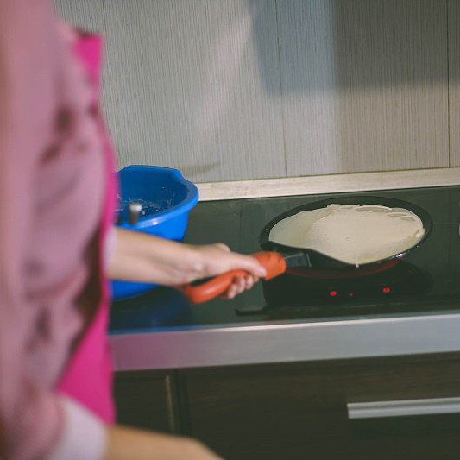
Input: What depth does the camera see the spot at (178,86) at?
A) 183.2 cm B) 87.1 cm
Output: A
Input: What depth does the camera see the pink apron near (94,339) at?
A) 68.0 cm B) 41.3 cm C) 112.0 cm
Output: C
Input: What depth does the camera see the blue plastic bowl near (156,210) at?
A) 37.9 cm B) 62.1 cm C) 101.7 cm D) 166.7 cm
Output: D
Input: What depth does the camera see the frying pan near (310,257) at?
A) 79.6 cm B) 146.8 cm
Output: B
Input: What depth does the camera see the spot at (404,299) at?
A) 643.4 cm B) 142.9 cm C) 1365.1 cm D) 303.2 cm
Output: B
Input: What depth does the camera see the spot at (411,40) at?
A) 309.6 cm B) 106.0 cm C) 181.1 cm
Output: C
